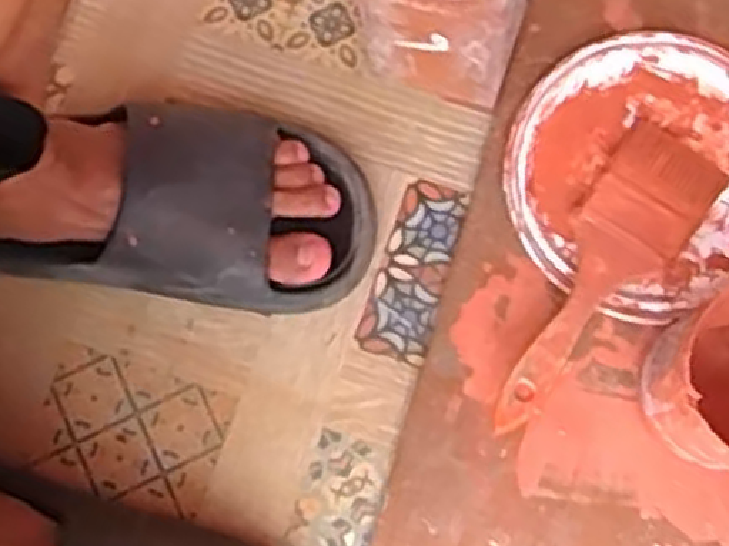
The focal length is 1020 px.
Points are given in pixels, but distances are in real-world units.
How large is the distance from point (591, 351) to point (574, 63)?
17.7 cm

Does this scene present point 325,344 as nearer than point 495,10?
No

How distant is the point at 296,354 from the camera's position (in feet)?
2.03

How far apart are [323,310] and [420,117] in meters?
0.14

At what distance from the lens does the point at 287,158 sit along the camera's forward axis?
23.42 inches

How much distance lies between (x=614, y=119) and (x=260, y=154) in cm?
21.8

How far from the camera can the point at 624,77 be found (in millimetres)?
618

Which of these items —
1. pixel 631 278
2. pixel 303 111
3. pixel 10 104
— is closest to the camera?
pixel 10 104

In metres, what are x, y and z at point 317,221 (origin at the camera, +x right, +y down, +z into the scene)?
(-0.027, -0.030, 0.594)

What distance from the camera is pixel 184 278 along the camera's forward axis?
573 millimetres

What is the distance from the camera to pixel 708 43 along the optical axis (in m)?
0.62

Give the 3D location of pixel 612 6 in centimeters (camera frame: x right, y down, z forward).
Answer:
(15.5, -16.7, 62.9)

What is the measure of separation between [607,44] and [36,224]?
34.9 cm

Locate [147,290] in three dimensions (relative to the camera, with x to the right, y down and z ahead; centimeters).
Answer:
(-13.0, 1.0, 62.5)

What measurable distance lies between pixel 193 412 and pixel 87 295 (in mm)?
98

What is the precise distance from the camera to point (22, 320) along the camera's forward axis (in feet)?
2.09

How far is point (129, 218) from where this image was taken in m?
0.55

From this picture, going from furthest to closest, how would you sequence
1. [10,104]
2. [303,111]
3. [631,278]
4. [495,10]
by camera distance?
[303,111] > [631,278] > [495,10] > [10,104]

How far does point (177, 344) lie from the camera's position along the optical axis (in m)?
0.63

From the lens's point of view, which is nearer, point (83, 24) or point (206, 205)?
point (206, 205)

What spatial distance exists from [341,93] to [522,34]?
120 mm

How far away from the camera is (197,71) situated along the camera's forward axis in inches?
26.01
